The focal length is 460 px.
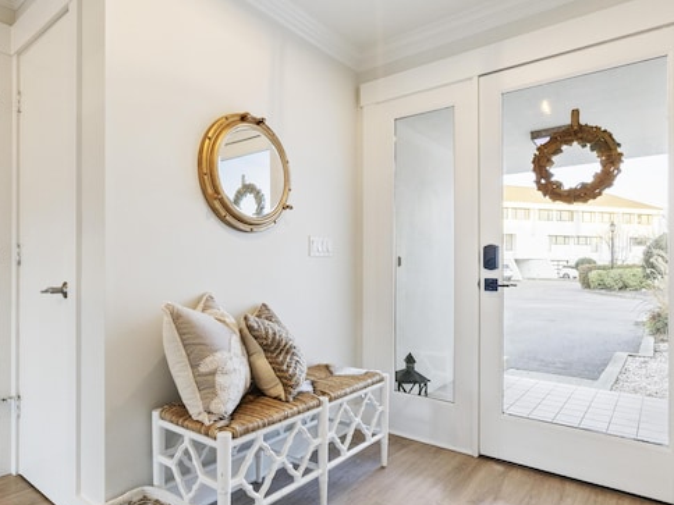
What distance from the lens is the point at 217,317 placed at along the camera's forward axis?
73.3 inches

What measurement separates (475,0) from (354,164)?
109 cm

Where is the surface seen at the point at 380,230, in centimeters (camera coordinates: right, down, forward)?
(27, -14, 290)

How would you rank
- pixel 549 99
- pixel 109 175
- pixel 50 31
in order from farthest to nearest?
1. pixel 549 99
2. pixel 50 31
3. pixel 109 175

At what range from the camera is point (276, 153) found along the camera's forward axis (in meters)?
2.34

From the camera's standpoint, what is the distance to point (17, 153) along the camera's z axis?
7.09ft

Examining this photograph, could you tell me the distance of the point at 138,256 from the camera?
172cm

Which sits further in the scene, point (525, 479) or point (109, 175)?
point (525, 479)

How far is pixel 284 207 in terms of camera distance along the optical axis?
238 centimetres

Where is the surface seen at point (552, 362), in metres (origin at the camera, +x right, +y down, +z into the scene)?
(1.09, 0.56, 2.40)

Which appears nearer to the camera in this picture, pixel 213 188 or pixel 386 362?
pixel 213 188

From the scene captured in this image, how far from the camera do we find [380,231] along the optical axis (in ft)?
9.52

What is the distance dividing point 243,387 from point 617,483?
1773 mm

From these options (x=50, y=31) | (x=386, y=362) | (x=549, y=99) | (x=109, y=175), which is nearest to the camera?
(x=109, y=175)

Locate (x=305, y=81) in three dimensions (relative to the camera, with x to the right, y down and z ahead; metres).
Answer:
(-0.18, -0.96, 2.60)

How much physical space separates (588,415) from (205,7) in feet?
8.56

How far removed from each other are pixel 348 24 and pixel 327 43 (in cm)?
16

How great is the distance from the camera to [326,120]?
274 centimetres

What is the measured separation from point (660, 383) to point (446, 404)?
1.00 meters

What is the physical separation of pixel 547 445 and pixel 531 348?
477 millimetres

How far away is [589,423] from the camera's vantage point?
7.40 ft

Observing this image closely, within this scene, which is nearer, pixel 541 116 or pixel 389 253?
pixel 541 116

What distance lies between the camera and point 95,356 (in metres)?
1.65
